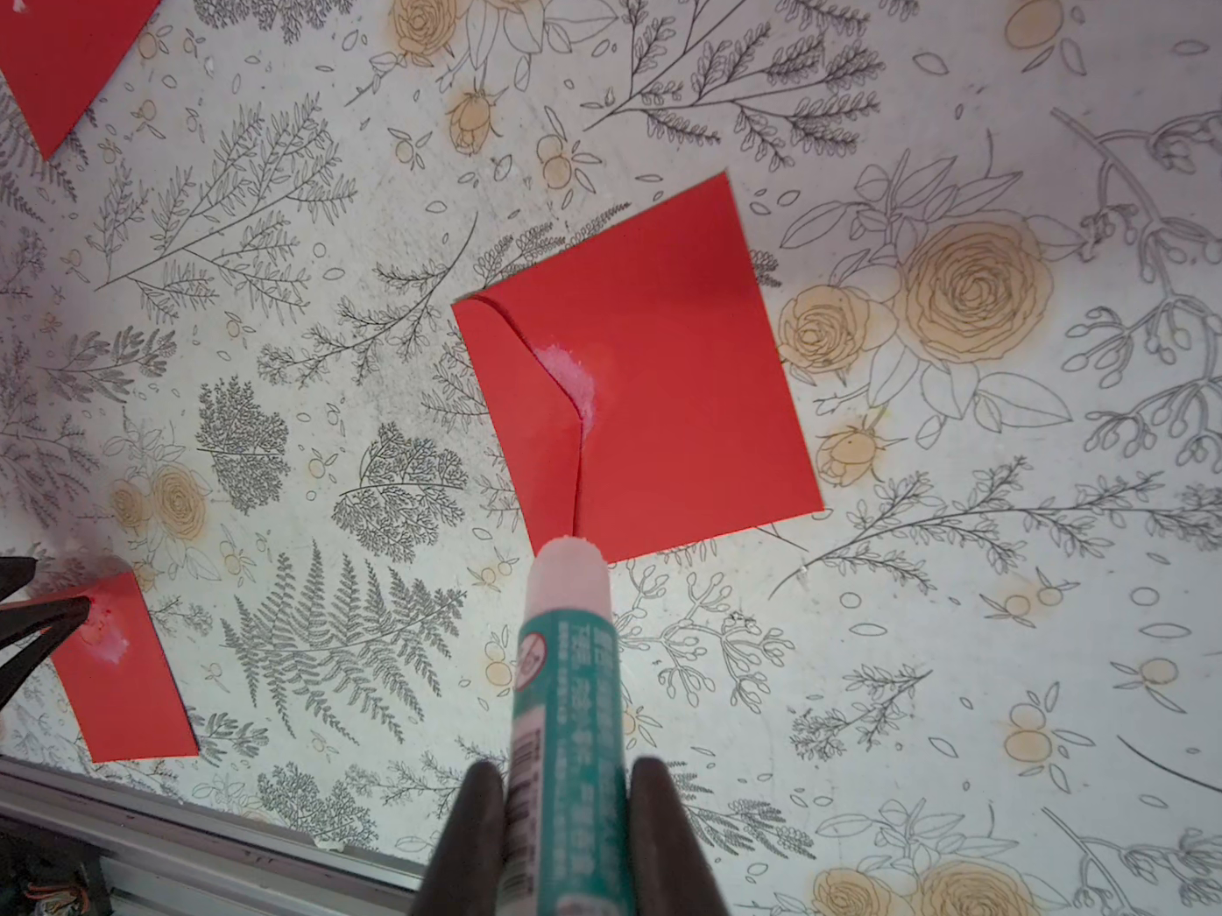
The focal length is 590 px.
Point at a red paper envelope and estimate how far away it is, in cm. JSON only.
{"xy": [628, 370], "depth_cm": 20.4}
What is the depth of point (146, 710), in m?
0.336
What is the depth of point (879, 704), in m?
0.194
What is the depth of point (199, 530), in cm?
29.4
